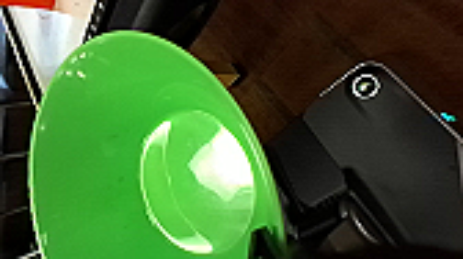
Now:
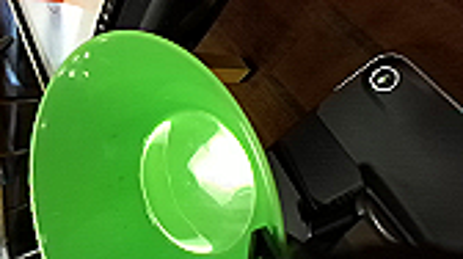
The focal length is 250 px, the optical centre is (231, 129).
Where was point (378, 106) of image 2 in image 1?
[360, 112]
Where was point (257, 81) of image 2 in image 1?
[246, 86]
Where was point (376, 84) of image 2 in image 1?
[358, 91]
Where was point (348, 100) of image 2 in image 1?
[332, 106]
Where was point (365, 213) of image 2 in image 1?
[348, 216]
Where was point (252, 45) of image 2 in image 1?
[241, 51]
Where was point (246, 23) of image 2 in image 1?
[236, 29]
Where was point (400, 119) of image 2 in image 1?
[381, 125]
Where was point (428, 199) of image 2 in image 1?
[407, 201]
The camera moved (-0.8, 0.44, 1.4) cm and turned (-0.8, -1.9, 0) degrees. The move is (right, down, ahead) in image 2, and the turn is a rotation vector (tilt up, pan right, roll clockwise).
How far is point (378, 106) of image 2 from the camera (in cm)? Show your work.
In image 1: (360, 112)
Lens distortion: small
Without the rotation = (360, 112) rotated by (0.8, 1.9, 0) degrees = (371, 108)
Disparity in x = 371 - 378 = -7 px, too small to triangulate
Estimated depth ~ 55.9 cm
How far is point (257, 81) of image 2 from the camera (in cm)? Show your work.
In image 1: (246, 86)
Lens distortion: small
Without the rotation = (246, 86) rotated by (0.8, 1.9, 0) degrees = (254, 82)
Disparity in x = 254 - 257 = -3 px, too small to triangulate
Estimated depth ~ 109.2 cm
